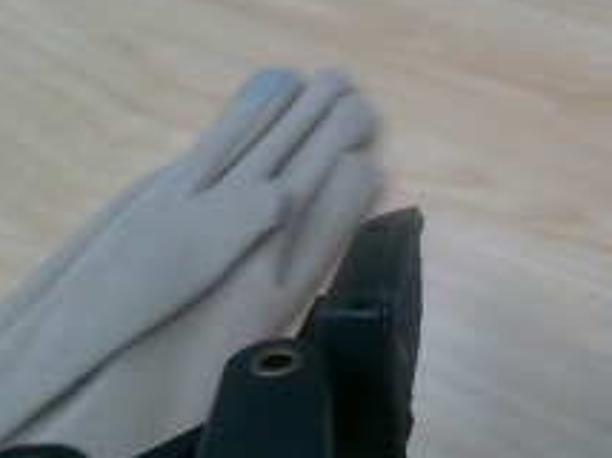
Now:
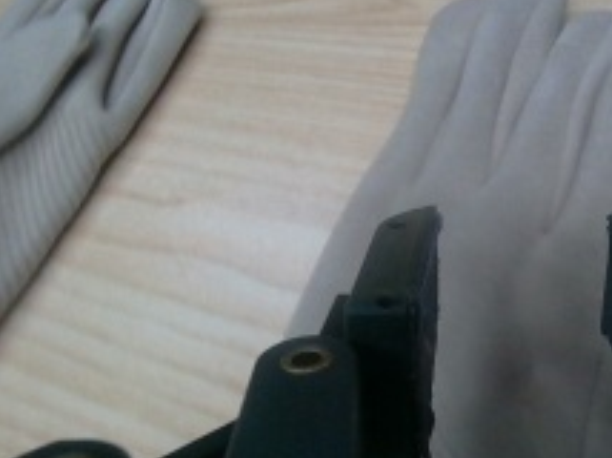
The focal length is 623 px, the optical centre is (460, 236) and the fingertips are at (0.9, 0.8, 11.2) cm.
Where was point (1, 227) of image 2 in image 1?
[170, 397]
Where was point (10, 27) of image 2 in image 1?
[198, 174]
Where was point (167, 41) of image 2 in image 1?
[347, 212]
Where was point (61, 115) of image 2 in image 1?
[237, 287]
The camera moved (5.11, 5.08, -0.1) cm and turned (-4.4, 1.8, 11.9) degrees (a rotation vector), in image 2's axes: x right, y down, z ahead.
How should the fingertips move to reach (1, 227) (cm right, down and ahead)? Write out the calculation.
Same point in image 1: (170, 397)
Lens distortion: small
Without the rotation = (170, 397) rotated by (4.4, -1.8, -11.9) degrees = (187, 407)
Parallax in x = 187 - 1 = 186 px
Pixels from centre = 187 - 460 = -273 px
Depth = (focal length * move right - pixels from centre * move ahead) / parallax = (623 * 5.11 - (-273) * (-0.1)) / 186 = (3183.53 - 27.3) / 186 = 3156.23 / 186 = 17.0 cm
Right of the camera ~ -12.7 cm
Down from the camera ~ -0.2 cm
From the fingertips = (right, down, depth) - fingertips = (-12.7, -0.2, 17.0) - (0.9, 0.8, 11.2) = (-13.6, -1.0, 5.8) cm
If I closed now, would that point be between the fingertips? no
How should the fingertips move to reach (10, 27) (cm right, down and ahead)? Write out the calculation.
Same point in image 1: (198, 174)
Lens distortion: small
Without the rotation = (198, 174) rotated by (4.4, -1.8, -11.9) degrees = (160, 183)
Parallax in y = 183 - 27 = 156 px
Pixels from centre = 183 - 236 = -53 px
Depth = (focal length * move down - pixels from centre * move ahead) / parallax = (623 * 5.08 - (-53) * (-0.1)) / 156 = (3164.84 - 5.3) / 156 = 3159.54 / 156 = 20.3 cm
Right of the camera ~ -14.9 cm
Down from the camera ~ -6.9 cm
From the fingertips = (right, down, depth) - fingertips = (-14.9, -6.9, 20.3) - (0.9, 0.8, 11.2) = (-15.8, -7.7, 9.1) cm
If I closed now, would that point be between the fingertips? no
